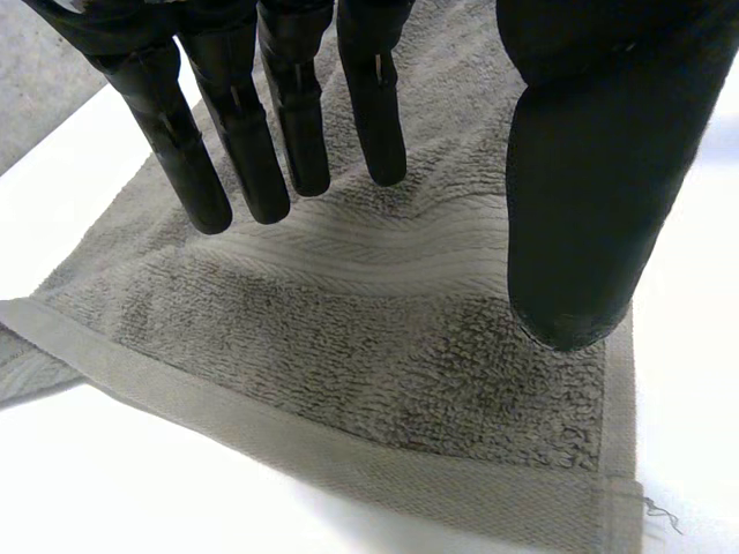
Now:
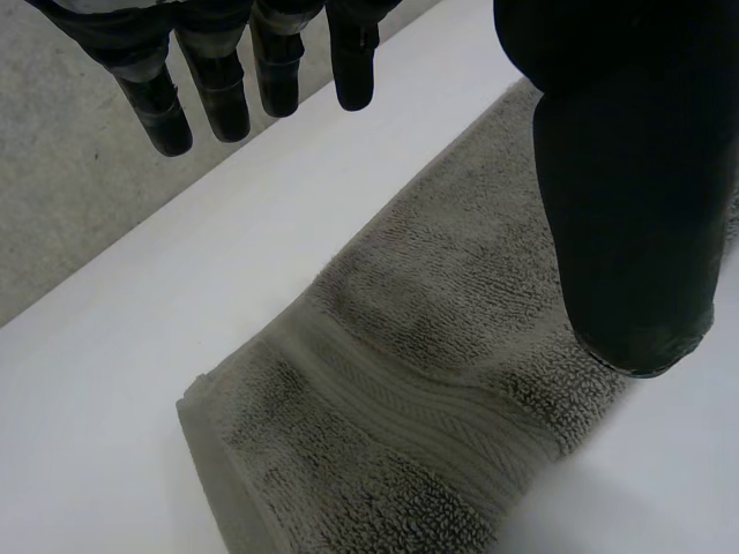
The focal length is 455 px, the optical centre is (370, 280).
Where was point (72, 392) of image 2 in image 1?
out of view
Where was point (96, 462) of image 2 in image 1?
out of view
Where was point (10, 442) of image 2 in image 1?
out of view
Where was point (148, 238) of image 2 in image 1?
out of view
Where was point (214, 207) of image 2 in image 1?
out of view
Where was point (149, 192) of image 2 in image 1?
out of view
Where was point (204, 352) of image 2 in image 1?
out of view
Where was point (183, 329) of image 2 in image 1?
out of view
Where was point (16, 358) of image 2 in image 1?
out of view
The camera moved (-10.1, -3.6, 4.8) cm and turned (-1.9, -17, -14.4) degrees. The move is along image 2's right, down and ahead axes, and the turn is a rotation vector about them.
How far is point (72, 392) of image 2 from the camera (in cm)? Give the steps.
In image 1: out of view, so can't triangulate
Estimated depth ~ 36.8 cm
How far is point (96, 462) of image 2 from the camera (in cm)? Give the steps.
In image 1: out of view, so can't triangulate
Estimated depth ~ 28.7 cm
